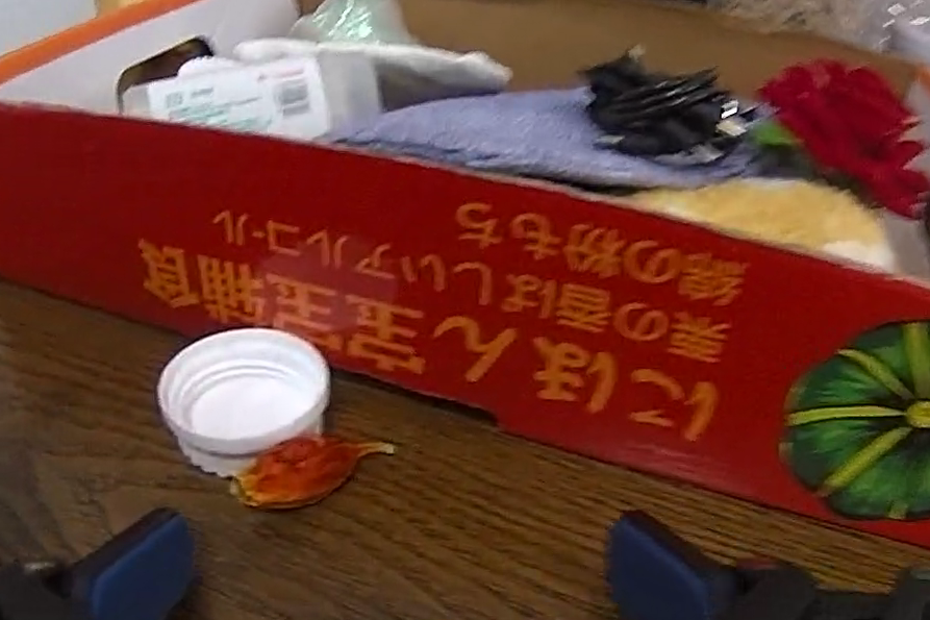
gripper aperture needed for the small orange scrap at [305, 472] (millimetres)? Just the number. 15
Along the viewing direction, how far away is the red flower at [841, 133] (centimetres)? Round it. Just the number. 18
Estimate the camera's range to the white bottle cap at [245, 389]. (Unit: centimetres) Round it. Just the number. 18
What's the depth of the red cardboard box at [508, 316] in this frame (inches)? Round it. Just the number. 7
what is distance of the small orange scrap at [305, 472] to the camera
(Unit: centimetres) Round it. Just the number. 17
